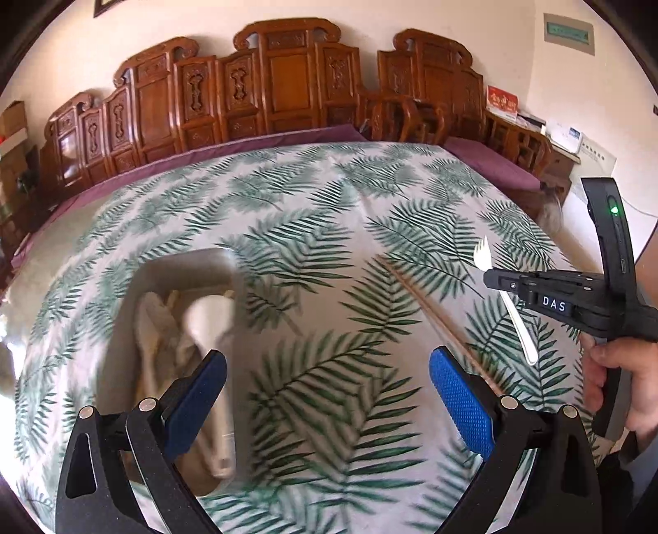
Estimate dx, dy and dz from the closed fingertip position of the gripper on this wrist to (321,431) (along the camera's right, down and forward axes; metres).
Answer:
(-0.005, 0.079, 0.034)

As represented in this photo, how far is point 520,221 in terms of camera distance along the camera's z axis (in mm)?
370

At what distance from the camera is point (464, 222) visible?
1.150 ft

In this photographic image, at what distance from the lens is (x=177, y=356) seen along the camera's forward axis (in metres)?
0.19

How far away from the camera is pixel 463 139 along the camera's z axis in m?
1.10

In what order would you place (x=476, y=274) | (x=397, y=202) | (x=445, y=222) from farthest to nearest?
(x=397, y=202)
(x=445, y=222)
(x=476, y=274)

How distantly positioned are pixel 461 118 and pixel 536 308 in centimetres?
148.8

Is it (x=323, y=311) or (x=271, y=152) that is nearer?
(x=323, y=311)

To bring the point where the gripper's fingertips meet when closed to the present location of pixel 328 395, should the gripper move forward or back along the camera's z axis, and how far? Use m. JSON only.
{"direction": "forward", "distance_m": 0.055}

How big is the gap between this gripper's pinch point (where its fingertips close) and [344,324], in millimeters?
102

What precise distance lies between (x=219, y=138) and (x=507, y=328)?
1303 mm

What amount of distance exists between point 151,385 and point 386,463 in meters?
0.20

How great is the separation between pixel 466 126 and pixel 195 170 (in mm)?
1444

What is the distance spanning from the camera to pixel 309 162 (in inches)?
19.45

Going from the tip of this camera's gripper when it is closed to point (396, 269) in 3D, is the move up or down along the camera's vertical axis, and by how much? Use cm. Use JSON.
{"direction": "up", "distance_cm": 4.6}

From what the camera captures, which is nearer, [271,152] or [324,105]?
[271,152]

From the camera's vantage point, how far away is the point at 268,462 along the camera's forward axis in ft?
0.48

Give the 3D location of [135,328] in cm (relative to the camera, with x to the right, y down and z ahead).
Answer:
(-18.7, 4.8, 18.9)

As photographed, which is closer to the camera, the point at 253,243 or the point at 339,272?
the point at 339,272

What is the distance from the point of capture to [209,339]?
0.19 metres

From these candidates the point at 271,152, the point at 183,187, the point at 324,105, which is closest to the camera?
the point at 183,187

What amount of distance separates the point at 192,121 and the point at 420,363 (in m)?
1.34

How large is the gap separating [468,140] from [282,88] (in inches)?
40.54

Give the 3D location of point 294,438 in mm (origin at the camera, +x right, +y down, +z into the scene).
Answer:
(-26, 119, 161)

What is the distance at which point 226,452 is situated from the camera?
5.55 inches

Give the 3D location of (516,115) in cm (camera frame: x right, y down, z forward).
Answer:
(124.8, -109.3, 105.1)

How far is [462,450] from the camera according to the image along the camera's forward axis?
0.477ft
